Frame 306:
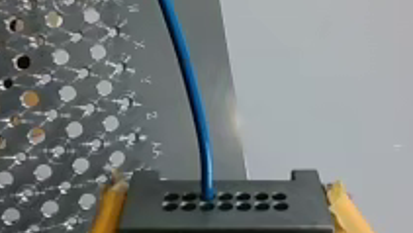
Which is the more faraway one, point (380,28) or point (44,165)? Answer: point (380,28)
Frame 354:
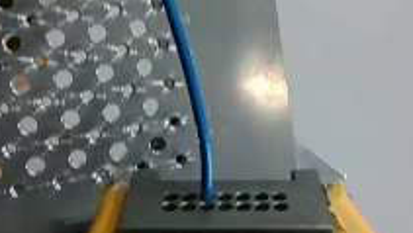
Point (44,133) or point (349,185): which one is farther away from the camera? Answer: point (349,185)
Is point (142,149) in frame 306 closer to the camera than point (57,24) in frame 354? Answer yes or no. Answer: no
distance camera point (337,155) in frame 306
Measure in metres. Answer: 0.375 meters
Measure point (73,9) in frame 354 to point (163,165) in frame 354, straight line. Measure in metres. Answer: 0.088 meters
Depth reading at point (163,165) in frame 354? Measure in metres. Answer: 0.299 meters
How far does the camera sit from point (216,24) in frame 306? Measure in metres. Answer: 0.336 meters
